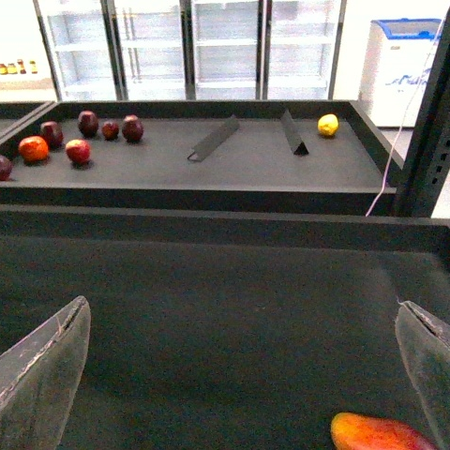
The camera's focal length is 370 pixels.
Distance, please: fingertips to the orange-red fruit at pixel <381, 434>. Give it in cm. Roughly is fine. 44 cm
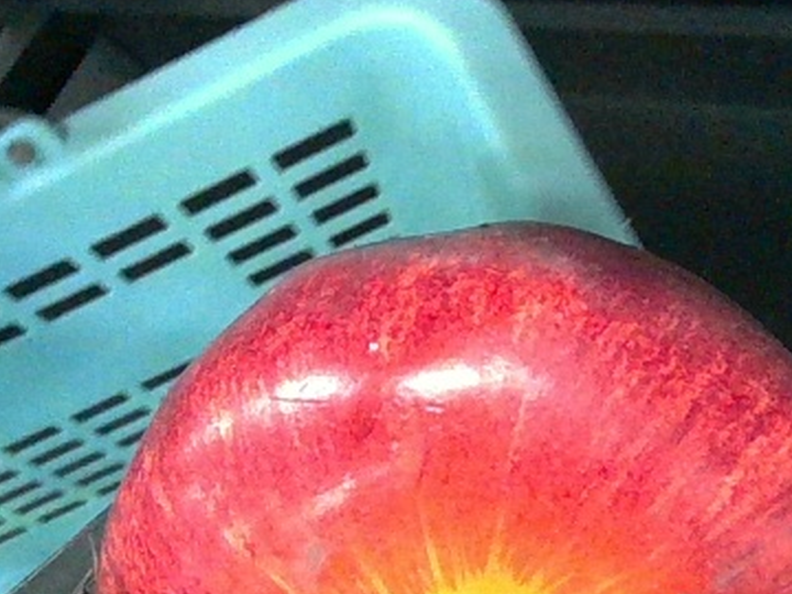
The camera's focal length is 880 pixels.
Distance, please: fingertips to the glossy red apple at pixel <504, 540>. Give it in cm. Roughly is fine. 4 cm
